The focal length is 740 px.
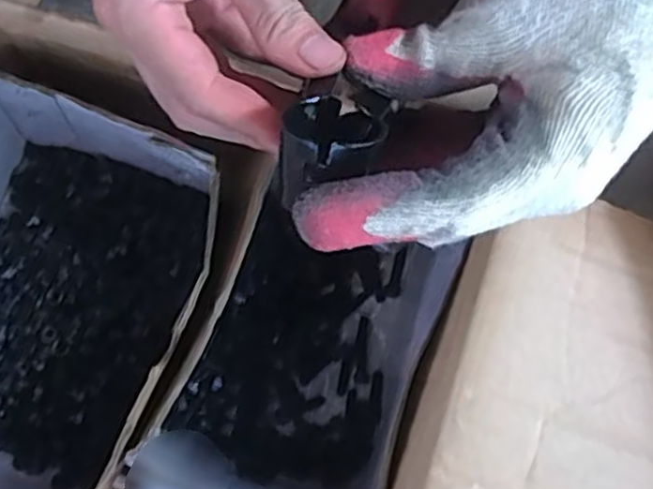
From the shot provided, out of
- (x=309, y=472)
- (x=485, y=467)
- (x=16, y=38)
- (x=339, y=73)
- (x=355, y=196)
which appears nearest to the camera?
(x=355, y=196)

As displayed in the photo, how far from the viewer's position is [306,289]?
0.462m

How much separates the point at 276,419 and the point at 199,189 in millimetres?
145

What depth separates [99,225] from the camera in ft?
1.460

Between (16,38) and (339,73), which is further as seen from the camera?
(16,38)

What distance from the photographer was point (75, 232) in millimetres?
446

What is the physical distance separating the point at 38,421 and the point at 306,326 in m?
0.166

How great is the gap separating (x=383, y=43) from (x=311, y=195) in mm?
71

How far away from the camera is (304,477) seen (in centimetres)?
43.7

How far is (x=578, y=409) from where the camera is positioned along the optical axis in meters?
0.343

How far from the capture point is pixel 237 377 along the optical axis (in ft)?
1.446

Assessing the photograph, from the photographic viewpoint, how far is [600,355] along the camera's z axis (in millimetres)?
349

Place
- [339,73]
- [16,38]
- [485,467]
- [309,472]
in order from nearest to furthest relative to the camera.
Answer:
[339,73] < [485,467] < [16,38] < [309,472]

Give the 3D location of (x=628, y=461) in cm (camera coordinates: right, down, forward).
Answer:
(13.5, 9.8, 34.3)

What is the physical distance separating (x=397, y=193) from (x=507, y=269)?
0.442 feet

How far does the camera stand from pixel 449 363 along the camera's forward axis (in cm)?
34.6

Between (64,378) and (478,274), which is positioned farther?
(64,378)

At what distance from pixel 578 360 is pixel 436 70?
0.160 metres

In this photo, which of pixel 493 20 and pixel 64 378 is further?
pixel 64 378

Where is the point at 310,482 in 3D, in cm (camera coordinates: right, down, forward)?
(-1.0, 14.1, 43.9)

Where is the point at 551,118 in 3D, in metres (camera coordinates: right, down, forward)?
(0.072, -0.041, 0.240)

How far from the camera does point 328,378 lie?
458mm

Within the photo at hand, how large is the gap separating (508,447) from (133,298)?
0.732 feet
